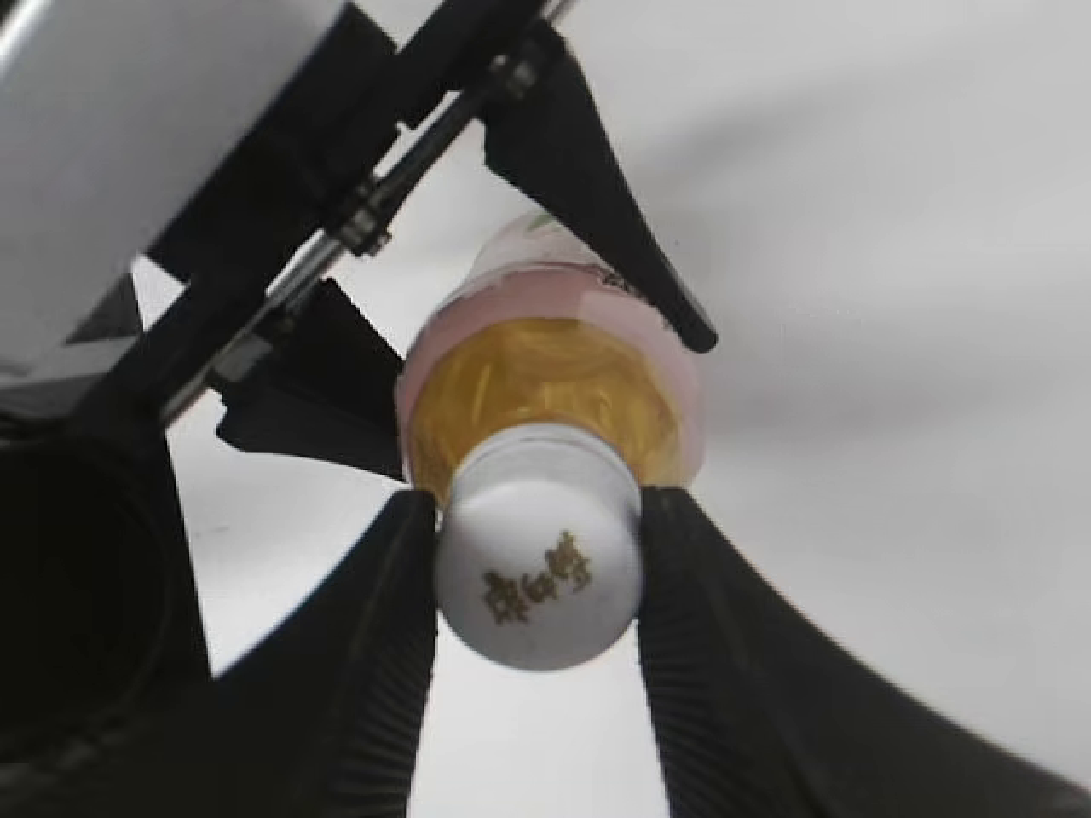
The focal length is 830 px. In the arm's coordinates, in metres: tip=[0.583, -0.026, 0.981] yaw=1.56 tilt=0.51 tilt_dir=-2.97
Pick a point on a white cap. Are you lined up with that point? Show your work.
White cap: pixel (537, 570)
Going straight down, the gripper lands at: (541, 553)
Gap right in the picture ≈ 0.000 m
Gap up in the picture ≈ -0.001 m
Picture right, in the arm's axes = (cos(yaw), sin(yaw)) = (cos(1.56), sin(1.56)) = (0.011, 1.000)
Picture up, in the arm's axes = (-sin(yaw), cos(yaw)) = (-1.000, 0.011)
Move = gap right × picture right + gap up × picture up = 0.000 × (0.011, 1.000) + (-0.001) × (-1.000, 0.011) = (0.001, 0.000) m
Target = tip + move = (0.583, -0.026) + (0.001, 0.000) = (0.584, -0.026) m
Length of the move = √(0.001² + 0.000²) = 0.001 m
Lined up (within 0.02 m)? 0.001 < 0.02, so yes
